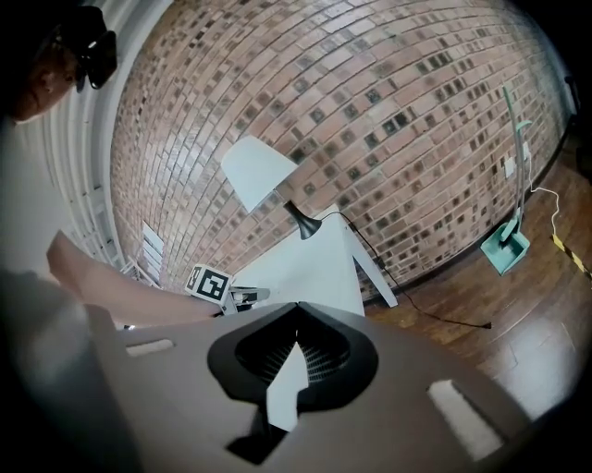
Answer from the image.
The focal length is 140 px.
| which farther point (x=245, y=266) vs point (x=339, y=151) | Point (x=245, y=266) |
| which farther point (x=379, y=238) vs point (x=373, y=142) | Point (x=379, y=238) |
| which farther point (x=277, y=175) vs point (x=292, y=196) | Point (x=292, y=196) |
